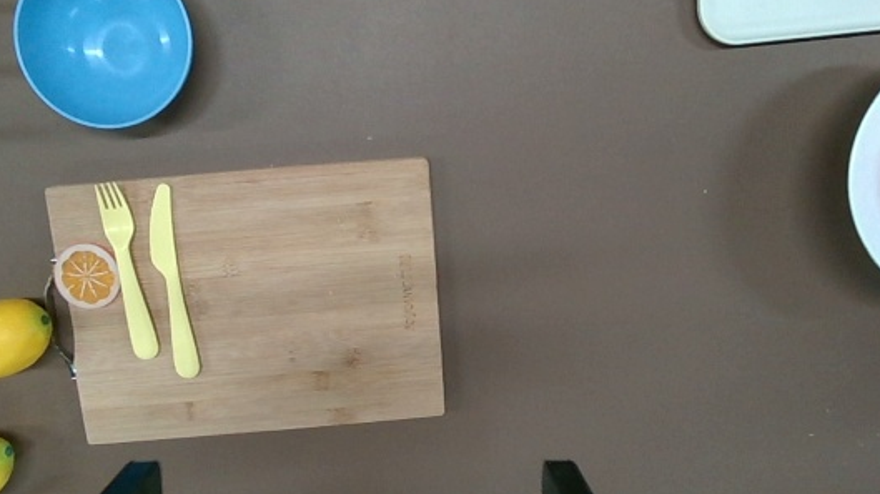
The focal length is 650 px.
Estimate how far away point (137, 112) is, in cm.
52.6
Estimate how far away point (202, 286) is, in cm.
57.0
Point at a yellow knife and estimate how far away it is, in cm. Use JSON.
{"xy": [162, 228], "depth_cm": 55.8}
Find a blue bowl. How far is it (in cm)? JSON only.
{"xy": [102, 34], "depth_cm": 53.3}
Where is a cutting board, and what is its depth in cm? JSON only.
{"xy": [310, 270], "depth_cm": 57.1}
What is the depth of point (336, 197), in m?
0.56
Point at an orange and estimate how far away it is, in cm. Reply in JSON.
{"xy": [84, 273], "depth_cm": 56.0}
